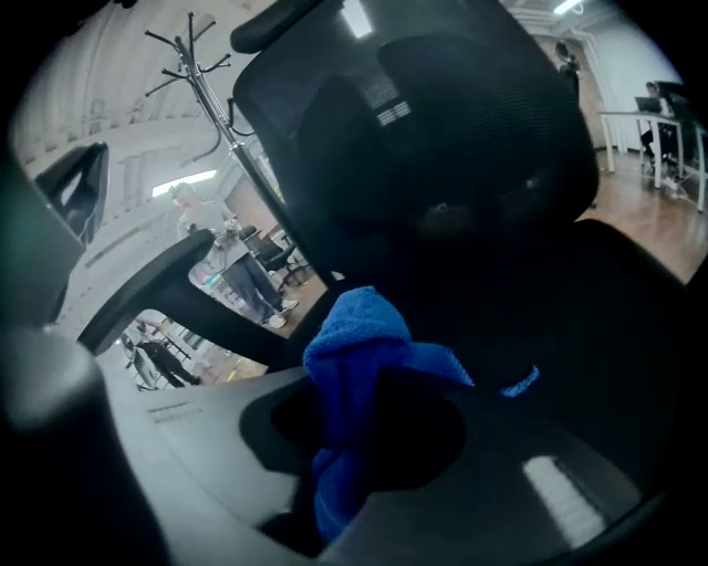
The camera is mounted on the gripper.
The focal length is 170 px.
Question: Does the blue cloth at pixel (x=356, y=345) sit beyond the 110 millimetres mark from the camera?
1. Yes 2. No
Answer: 2.

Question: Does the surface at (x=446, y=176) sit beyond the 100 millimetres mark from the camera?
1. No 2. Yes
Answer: 2.

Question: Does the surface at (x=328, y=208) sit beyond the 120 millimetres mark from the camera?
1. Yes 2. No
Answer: 1.

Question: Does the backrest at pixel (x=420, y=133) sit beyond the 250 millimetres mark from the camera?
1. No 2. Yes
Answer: 1.

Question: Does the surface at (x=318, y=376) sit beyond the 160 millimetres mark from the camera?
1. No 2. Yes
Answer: 1.

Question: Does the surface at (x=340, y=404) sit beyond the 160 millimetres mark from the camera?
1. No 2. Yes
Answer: 1.

